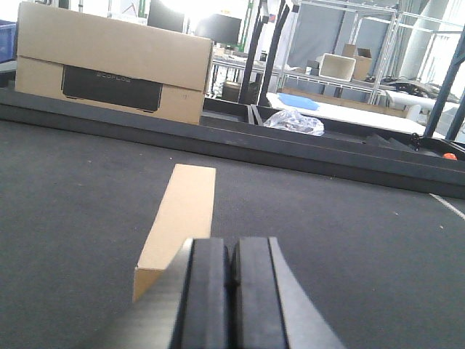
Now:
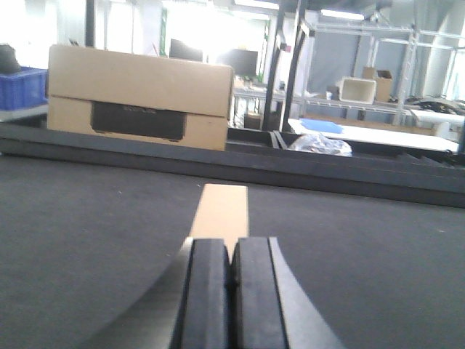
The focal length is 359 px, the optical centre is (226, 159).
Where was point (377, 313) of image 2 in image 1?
[328, 290]
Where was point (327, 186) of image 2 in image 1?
[296, 165]
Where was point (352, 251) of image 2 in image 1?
[312, 230]
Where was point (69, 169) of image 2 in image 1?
[37, 134]
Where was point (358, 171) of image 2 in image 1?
[326, 153]
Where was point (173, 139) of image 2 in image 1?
[147, 110]
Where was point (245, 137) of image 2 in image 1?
[222, 109]
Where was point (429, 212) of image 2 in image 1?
[388, 195]
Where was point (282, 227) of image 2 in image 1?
[249, 204]
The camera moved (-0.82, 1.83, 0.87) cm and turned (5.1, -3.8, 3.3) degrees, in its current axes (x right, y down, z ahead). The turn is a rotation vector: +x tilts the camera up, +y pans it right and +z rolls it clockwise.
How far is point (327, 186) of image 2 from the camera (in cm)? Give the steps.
Same point in image 1: (296, 165)
Lens distortion: small
Corrected for the turn = (296, 165) rotated by (-5.1, 3.8, -3.3) degrees = (323, 193)
Parallax in y = 193 − 186 = 7 px, too small to triangulate
Depth ≈ 96.1 cm
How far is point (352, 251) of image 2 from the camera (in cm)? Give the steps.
Same point in image 1: (312, 230)
Lens distortion: small
Corrected for the turn = (312, 230) rotated by (-5.1, 3.8, -3.3) degrees = (345, 260)
Parallax in y = 260 − 251 = 9 px, too small to triangulate
Depth ≈ 64.9 cm
